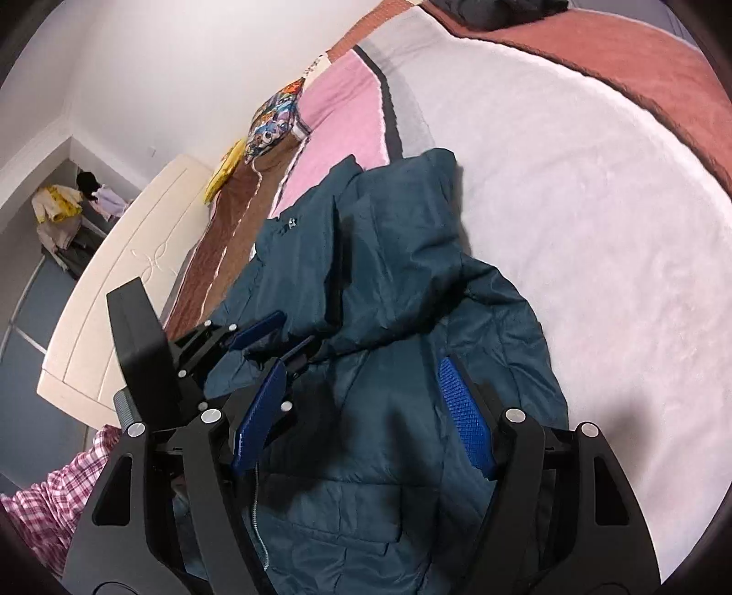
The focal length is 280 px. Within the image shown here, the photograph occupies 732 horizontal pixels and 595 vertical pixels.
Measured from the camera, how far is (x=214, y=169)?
5.008ft

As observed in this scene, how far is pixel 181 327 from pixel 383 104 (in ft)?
2.931

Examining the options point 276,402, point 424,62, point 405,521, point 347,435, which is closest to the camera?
point 276,402

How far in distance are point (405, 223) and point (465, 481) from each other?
0.644ft

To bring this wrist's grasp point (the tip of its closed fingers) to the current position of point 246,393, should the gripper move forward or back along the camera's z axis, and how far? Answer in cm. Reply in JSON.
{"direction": "back", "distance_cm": 4.2}

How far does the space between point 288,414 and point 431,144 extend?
352 mm

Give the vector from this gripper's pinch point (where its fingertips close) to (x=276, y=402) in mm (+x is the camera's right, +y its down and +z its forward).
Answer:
(-35, 6, -30)

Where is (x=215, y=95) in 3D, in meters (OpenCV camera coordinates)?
(-0.839, -1.118, 1.127)

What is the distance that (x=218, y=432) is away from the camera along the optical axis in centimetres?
6.8

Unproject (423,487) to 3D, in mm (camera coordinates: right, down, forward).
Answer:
(36, 116, 135)

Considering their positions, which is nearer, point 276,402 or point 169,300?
point 276,402

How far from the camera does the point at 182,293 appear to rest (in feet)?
2.992

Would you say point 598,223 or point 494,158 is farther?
point 494,158

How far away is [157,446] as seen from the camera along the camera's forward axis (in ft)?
0.201

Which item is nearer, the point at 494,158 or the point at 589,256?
the point at 589,256

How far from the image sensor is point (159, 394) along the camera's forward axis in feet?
0.343

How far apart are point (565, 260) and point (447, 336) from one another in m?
0.099

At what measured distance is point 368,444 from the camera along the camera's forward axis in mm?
172

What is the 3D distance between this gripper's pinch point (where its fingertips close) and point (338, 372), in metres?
0.102

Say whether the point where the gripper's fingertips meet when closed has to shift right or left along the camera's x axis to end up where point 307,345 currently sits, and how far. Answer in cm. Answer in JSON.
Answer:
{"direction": "left", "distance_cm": 4.5}

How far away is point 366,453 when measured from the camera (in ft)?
0.556

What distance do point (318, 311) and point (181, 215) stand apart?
4.882ft

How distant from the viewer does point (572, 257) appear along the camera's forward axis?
148 mm

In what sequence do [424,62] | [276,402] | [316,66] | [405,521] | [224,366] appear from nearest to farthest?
1. [276,402]
2. [405,521]
3. [224,366]
4. [424,62]
5. [316,66]

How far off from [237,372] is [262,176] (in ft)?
3.395

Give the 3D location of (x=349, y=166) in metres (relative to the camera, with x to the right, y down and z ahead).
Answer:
(-0.021, -0.191, 0.394)

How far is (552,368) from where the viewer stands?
130 millimetres
